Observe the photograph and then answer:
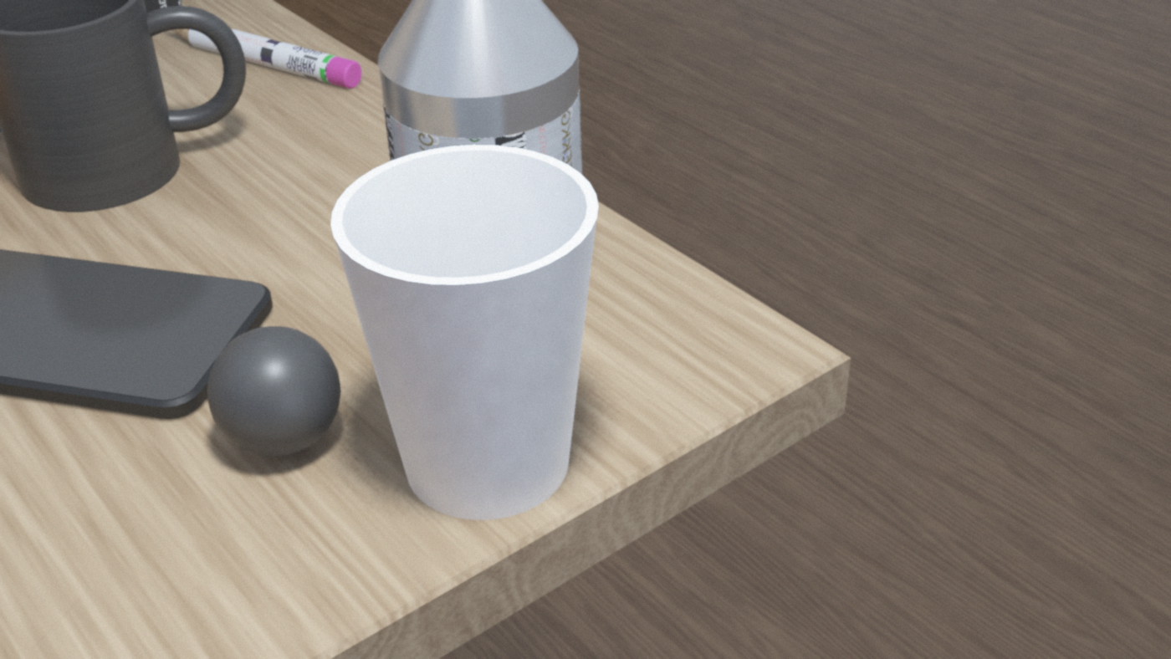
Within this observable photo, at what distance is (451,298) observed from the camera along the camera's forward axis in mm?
361

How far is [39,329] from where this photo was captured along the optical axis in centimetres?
49.9

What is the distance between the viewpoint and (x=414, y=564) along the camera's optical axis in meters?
0.410

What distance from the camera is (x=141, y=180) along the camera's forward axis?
0.586 meters

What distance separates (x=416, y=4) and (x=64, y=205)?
22.3cm

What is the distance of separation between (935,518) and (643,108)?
1107 millimetres

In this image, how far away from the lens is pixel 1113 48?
2607 millimetres

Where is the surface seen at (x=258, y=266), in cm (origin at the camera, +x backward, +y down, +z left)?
(-54.4, -2.5, 13.1)

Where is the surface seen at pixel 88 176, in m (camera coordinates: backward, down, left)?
(-0.572, -0.065, 0.210)

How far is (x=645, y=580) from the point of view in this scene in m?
1.524

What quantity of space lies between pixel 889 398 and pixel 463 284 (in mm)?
1483

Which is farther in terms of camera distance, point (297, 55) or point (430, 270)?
point (297, 55)

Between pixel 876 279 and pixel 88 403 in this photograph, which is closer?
pixel 88 403

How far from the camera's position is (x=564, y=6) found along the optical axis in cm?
283.5

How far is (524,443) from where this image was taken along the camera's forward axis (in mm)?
406

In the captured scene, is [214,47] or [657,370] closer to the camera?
[657,370]

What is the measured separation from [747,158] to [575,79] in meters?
1.870
